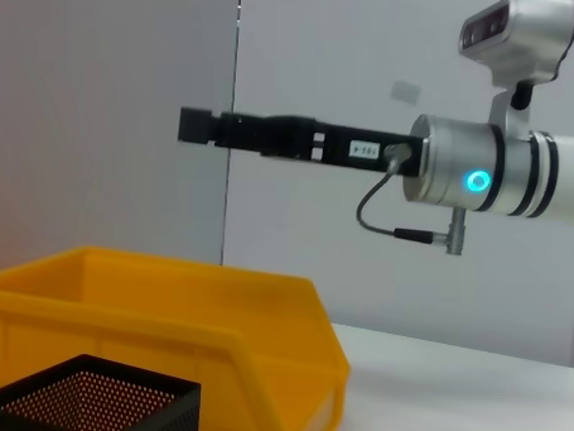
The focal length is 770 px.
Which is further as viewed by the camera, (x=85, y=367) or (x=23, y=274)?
(x=23, y=274)

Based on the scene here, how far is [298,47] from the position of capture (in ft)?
2.81

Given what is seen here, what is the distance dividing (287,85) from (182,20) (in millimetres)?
157

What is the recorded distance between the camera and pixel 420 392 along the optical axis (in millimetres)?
674

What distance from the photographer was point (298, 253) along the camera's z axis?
888 millimetres

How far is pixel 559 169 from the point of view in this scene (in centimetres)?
52.1

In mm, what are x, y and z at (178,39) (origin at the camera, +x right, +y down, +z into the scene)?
(-105, -171, 750)

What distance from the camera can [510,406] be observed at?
657 mm

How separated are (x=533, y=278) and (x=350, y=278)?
199 mm

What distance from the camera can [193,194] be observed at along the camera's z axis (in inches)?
32.37

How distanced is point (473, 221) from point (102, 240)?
395mm

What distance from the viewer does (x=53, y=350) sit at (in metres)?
0.46

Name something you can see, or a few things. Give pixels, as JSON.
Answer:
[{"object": "bin", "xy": [165, 319]}]

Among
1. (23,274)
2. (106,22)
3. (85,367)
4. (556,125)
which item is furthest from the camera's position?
(556,125)

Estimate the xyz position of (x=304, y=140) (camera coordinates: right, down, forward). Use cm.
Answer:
(1.2, -4.9, 50.5)

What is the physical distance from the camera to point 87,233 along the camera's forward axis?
650mm

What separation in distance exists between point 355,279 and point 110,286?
1.182ft

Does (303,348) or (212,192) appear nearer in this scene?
(303,348)
